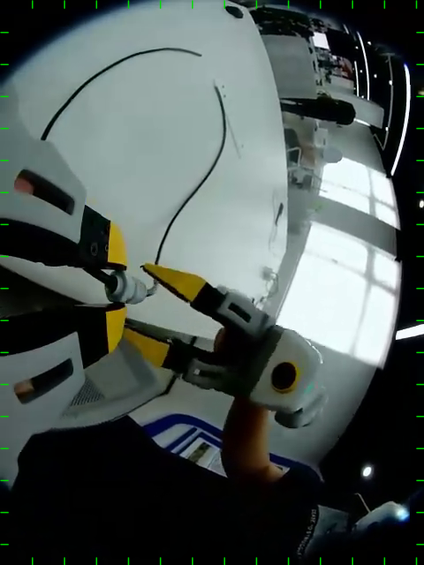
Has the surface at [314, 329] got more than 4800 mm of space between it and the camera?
no
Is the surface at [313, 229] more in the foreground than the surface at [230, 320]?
no
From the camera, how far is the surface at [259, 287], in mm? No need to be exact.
1417 mm
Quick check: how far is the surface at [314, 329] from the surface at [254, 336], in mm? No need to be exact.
2429 mm
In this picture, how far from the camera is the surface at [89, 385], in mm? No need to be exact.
203 mm
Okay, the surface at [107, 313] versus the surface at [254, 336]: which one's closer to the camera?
the surface at [107, 313]
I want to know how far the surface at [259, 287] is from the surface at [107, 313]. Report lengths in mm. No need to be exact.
1402 mm
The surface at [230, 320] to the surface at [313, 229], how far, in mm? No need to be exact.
3195 mm
